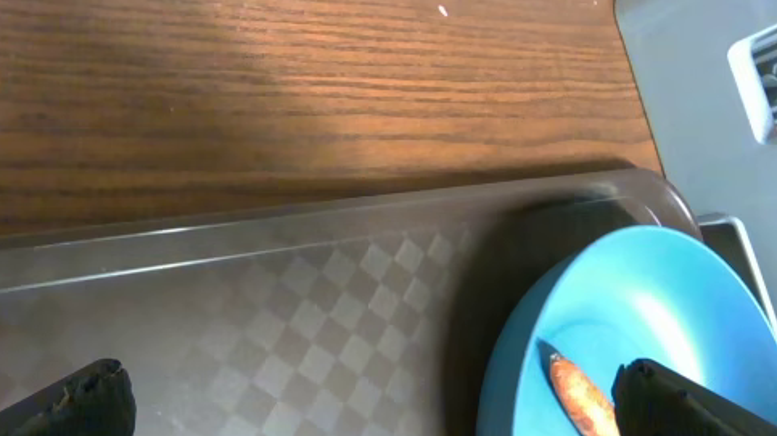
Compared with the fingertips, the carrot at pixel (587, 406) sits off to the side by 0.101 metres to the right.
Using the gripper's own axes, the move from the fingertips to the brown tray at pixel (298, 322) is 0.029 metres to the left, 0.061 metres down and 0.094 metres forward.
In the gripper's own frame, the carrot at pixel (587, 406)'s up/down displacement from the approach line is 0.120 metres down.
